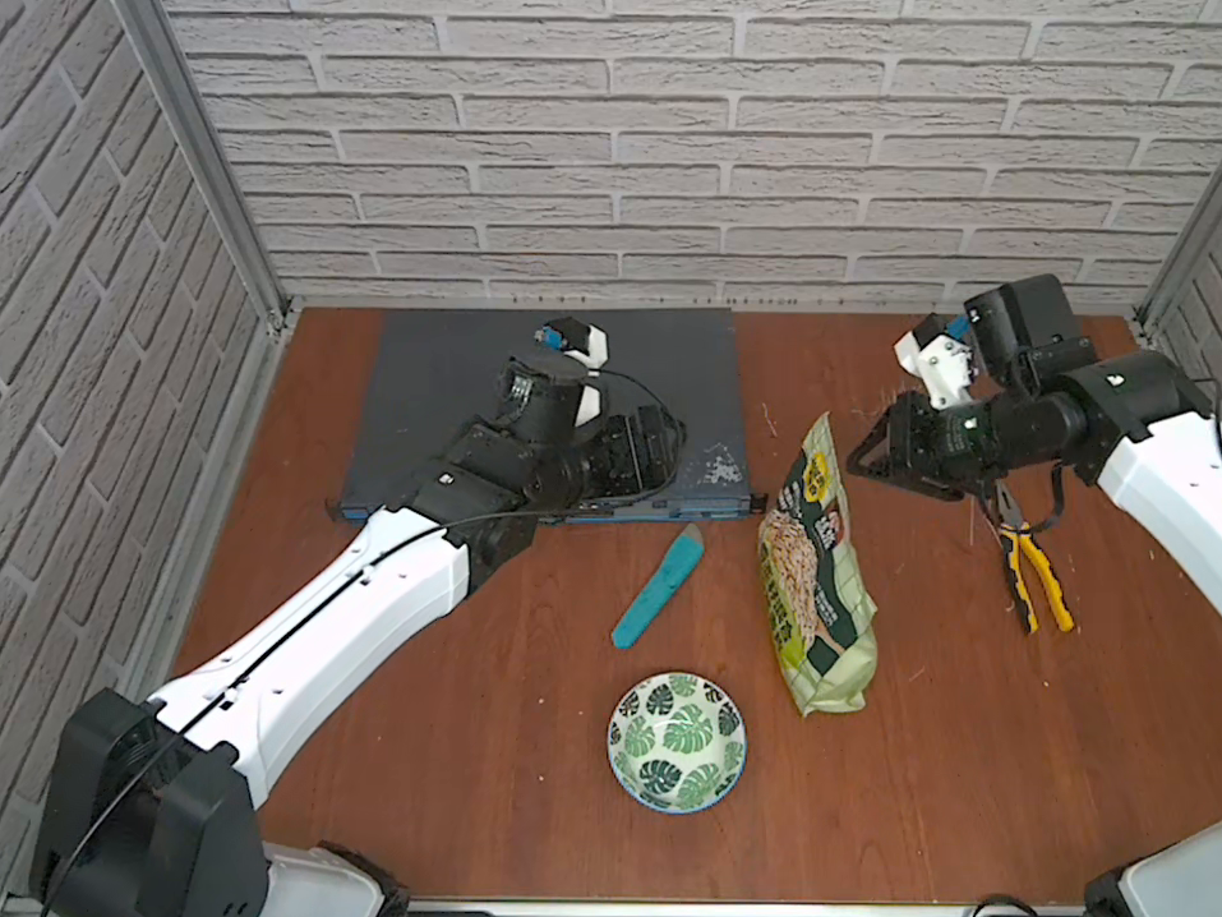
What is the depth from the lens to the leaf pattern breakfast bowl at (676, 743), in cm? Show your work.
Real span ≈ 12.8 cm
Opposite edges: (605, 743), (747, 743)
Span in the image = 747 - 605 = 142 px
Focal length ≈ 930 px
Depth = focal length * real span / span in the image = 930 * 12.8 / 142 = 83.8 cm
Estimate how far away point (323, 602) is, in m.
0.506
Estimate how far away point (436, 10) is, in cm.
95.4
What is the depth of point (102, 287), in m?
0.897
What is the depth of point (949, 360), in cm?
74.6
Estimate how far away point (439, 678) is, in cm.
91.5
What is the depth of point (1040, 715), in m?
0.899
